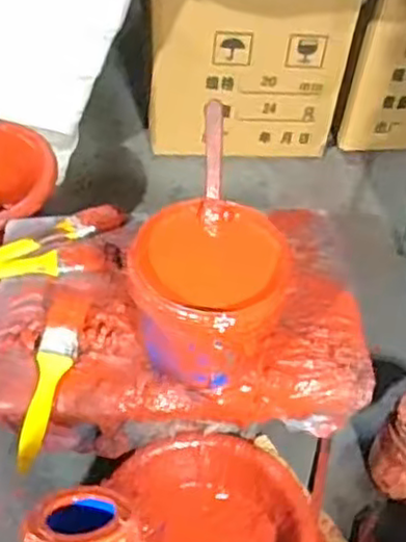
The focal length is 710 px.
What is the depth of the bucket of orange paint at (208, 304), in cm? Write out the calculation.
Endpoints: (209, 197), (209, 387)
Physical size ≈ 18.3 cm
Size in pixels = 387 - 197 = 190 px
Depth = focal length · physical size / size in pixels = 710 · 18.3 / 190 = 68.4 cm
